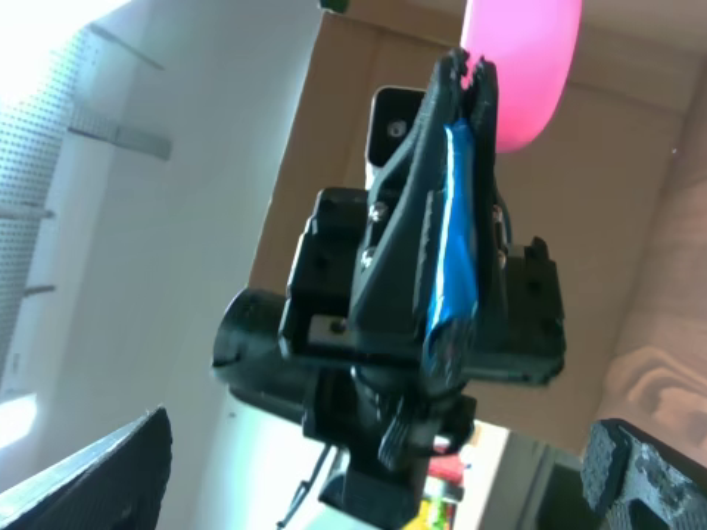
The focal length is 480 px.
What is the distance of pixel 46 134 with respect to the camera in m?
1.814

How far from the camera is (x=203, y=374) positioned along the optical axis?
219.7 cm

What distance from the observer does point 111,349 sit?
7.392 feet

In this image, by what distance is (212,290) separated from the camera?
7.107 ft

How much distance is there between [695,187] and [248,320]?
0.789 meters

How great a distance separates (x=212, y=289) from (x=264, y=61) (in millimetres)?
1018

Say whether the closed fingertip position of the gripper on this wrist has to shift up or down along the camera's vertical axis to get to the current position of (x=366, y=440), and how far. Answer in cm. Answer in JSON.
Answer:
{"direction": "down", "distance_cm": 6.1}

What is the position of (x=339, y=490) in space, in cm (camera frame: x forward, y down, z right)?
(28.0, 13.2, -0.8)

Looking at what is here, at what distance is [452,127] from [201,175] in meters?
2.182

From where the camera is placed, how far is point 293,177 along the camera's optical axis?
0.970 metres

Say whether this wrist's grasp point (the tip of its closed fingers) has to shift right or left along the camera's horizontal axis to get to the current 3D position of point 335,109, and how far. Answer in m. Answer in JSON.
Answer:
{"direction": "left", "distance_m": 0.041}

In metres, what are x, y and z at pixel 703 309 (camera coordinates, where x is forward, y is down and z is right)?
(0.619, 0.062, 0.480)

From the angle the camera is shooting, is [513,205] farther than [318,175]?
No

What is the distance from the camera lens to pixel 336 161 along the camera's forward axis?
0.951 metres

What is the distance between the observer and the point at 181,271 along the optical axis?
2183 millimetres

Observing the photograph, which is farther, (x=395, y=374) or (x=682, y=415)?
(x=682, y=415)

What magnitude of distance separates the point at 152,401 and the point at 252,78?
1.517 metres

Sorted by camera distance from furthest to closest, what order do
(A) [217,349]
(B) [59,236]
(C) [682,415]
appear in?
(B) [59,236] > (C) [682,415] > (A) [217,349]

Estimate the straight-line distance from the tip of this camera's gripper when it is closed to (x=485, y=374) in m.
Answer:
0.082

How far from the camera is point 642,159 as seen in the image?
0.853 meters

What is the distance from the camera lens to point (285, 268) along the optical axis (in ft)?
3.196

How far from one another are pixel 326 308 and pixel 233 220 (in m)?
2.026

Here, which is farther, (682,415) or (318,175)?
(318,175)

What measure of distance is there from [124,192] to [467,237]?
7.774ft

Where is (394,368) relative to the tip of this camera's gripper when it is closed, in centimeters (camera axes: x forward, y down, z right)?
(8.8, 0.5, 1.0)

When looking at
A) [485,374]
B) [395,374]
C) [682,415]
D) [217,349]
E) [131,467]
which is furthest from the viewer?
[682,415]

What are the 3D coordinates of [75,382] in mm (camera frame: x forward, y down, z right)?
(2288, 542, -1281)
